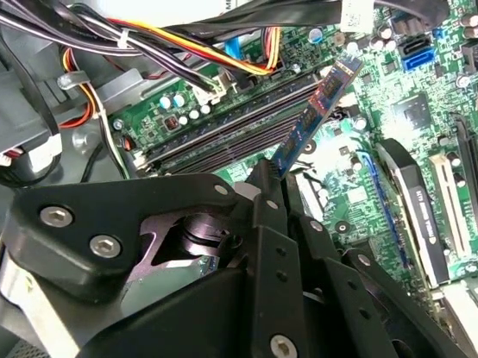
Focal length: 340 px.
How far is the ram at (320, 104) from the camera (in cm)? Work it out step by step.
Real size ≈ 5.8 cm
Edges: (278, 169), (351, 58)
Size in the image = √((351 − 278)² + (169 − 58)²) = 133 px
Distance from the camera = focal length × real size / size in the image = 340 × 5.8 / 133 = 14.8 cm
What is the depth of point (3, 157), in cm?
20.8
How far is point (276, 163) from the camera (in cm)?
17.1
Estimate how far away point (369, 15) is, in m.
0.139
